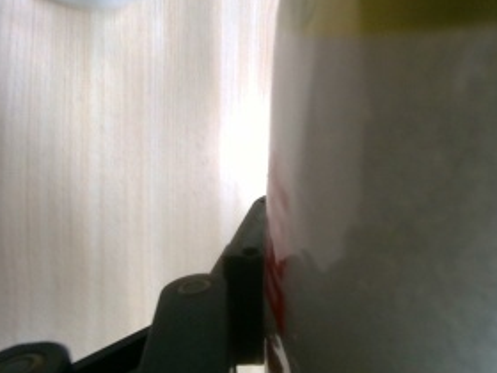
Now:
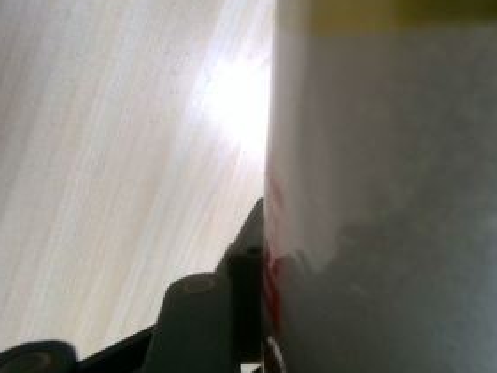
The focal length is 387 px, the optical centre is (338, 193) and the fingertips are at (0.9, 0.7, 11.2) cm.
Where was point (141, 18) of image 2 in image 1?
[157, 111]
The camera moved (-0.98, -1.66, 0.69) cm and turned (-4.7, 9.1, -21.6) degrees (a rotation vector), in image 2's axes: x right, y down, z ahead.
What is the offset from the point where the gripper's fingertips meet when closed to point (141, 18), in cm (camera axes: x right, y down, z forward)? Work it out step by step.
Same point in image 1: (157, 111)
Lens distortion: small
Corrected for the turn = (157, 111) rotated by (4.7, -9.1, 21.6) degrees = (126, -12)
Parallax in y = -12 - 18 = -30 px
Pixels from centre = -12 - 193 = -205 px
Depth = (focal length · move down - pixels from centre · move ahead) / parallax = (387 · (-1.66) - (-205) · 0.69) / (-30) = (-642.42 - (-141.45)) / (-30) = -500.97 / (-30) = 16.7 cm
Right of the camera = (x - centre x) · depth / focal length = (141 - 338) · 16.7 / 387 = -8.5 cm
Down from the camera = (y - centre y) · depth / focal length = (18 - 193) · 16.7 / 387 = -7.6 cm
Offset = (right, down, depth) - fingertips = (-8.5, -7.6, 16.7) - (0.9, 0.7, 11.2) = (-9.4, -8.3, 5.5) cm
Between the fingers? no
